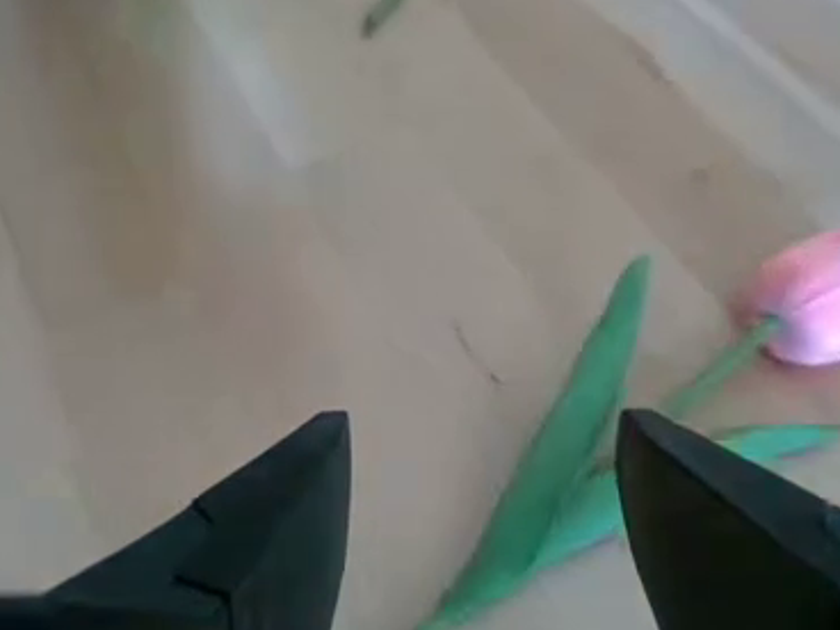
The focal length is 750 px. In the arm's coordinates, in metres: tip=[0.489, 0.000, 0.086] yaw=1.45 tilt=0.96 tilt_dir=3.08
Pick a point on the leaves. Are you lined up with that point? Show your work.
Leaves: at (567, 450)
Going straight down, the gripper lands at: (483, 596)
Error right in the image ≈ 0.024 m
Error up in the image ≈ 0.037 m
Image right, in the arm's axes = (cos(yaw), sin(yaw)) = (cos(1.45), sin(1.45)) = (0.121, 0.993)
Image up, in the arm's axes = (-sin(yaw), cos(yaw)) = (-0.993, 0.121)
Move = error right × image right + error up × image up = 0.024 × (0.121, 0.993) + 0.037 × (-0.993, 0.121) = (-0.034, 0.028) m
Goal = tip + move = (0.489, 0.000) + (-0.034, 0.028) = (0.455, 0.028) m
Distance to move = √((-0.034)² + 0.028²) = 0.044 m
Lined up (within 0.02 m)? 0.044 ≥ 0.02, so no
